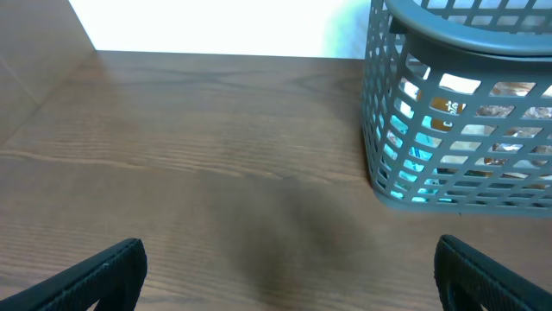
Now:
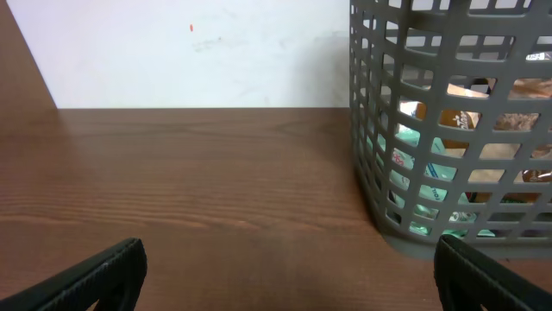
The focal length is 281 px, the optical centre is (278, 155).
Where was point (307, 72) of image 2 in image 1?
[329, 23]
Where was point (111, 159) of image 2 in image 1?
[158, 110]
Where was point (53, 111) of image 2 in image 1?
[94, 53]
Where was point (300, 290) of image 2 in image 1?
[310, 226]
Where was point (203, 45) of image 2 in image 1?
out of view
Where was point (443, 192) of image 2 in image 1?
[421, 166]
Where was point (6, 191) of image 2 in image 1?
[86, 137]
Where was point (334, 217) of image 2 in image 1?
[339, 173]
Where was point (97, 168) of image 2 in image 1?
[150, 119]
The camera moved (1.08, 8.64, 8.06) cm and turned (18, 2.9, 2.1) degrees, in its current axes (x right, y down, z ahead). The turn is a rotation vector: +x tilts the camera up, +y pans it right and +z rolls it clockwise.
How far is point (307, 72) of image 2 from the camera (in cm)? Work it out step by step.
Same point in image 1: (329, 23)
Lens distortion: small
With the camera's turn undone = (329, 23) rotated by (-18, -2.9, -2.1) degrees = (308, 119)
Disparity in y = 119 - 72 = 47 px
Pixels from centre = 119 - 155 = -36 px
Depth = (focal length * move down - pixels from centre * move ahead) / disparity = (281 * 8.64 - (-36) * 8.06) / 47 = (2427.84 - (-290.16)) / 47 = 2718 / 47 = 57.8 cm
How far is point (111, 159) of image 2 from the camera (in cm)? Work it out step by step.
Same point in image 1: (158, 110)
Lens distortion: small
With the camera's turn undone = (158, 110) rotated by (-18, -2.9, -2.1) degrees = (141, 204)
Disparity in y = 204 - 159 = 45 px
Pixels from centre = 204 - 155 = 49 px
Depth = (focal length * move down - pixels from centre * move ahead) / disparity = (281 * 8.64 - 49 * 8.06) / 45 = (2427.84 - 394.94) / 45 = 2032.9 / 45 = 45.2 cm
